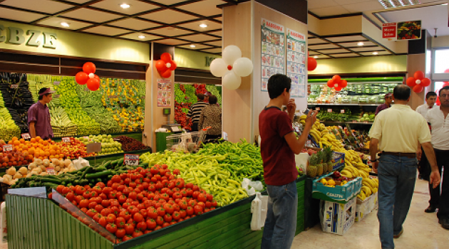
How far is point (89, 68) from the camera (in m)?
7.574
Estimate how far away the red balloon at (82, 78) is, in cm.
731.2
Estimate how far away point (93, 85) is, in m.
7.340
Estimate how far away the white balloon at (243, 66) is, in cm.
472.7
